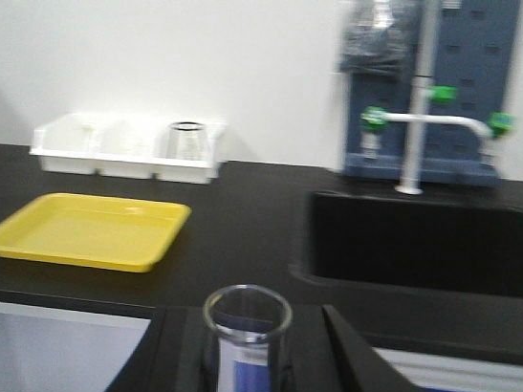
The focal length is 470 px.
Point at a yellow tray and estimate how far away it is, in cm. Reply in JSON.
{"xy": [96, 231], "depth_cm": 96.4}
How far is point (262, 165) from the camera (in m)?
1.367
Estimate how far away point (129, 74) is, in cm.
135.1
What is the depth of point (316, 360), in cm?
9.9
